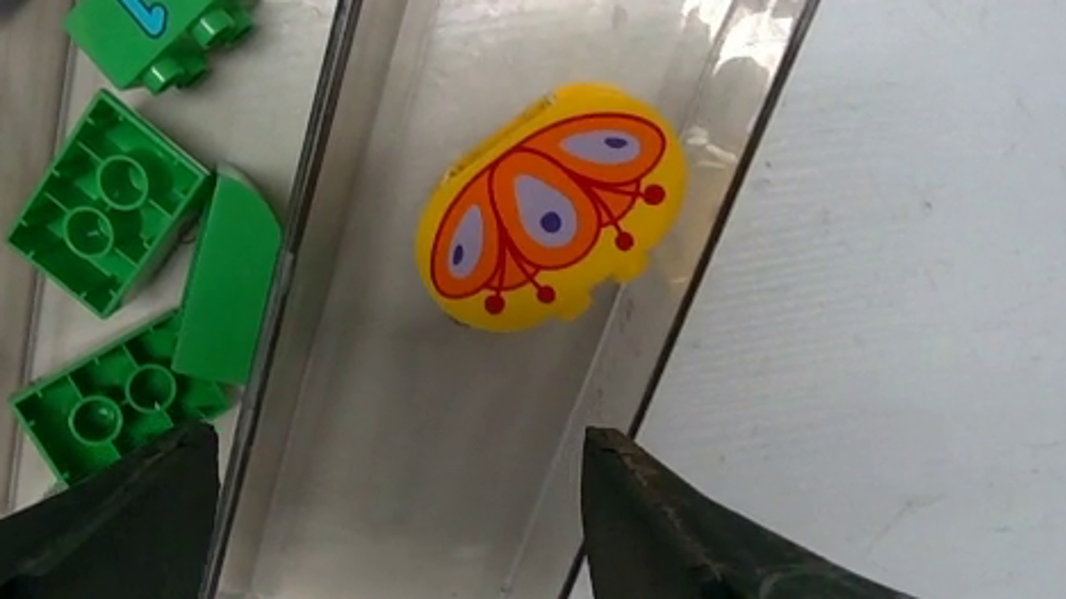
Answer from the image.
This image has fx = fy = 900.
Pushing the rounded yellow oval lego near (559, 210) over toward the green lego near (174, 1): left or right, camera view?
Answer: Left
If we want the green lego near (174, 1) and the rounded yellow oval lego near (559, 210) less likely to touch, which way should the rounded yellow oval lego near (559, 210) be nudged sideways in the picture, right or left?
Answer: Right
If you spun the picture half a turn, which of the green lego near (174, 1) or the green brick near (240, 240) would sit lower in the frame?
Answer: The green lego
